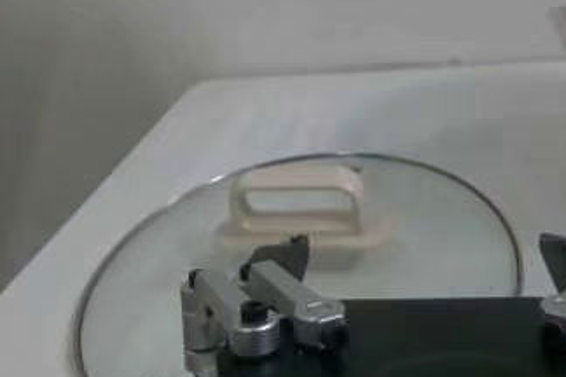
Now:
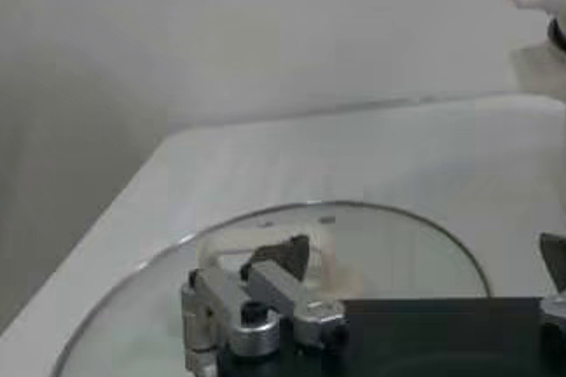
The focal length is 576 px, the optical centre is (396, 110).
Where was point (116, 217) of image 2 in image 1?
[143, 158]
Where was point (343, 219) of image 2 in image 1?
[371, 170]
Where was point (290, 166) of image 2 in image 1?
[317, 119]
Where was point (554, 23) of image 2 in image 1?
out of view
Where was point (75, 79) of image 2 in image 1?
[106, 23]
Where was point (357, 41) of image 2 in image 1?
out of view
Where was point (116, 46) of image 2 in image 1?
out of view
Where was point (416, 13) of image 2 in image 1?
out of view
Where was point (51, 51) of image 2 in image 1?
out of view
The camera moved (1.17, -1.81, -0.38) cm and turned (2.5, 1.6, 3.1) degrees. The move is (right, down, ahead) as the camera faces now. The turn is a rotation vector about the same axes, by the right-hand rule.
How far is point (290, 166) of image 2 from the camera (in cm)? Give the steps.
In image 1: (317, 119)
Lens distortion: small
With the camera's turn undone = (317, 119) rotated by (-2.5, -1.6, -3.1) degrees = (302, 149)
Disparity in y = 149 - 166 = -17 px
Pixels from centre = 149 - 110 = 39 px
Depth = (focal length * move down - pixels from centre * move ahead) / disparity = (576 * (-1.81) - 39 * (-0.38)) / (-17) = (-1042.56 - (-14.82)) / (-17) = -1027.74 / (-17) = 60.5 cm
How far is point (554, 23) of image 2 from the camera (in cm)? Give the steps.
In image 1: out of view, so can't triangulate
Estimated depth ≈ 42.6 cm
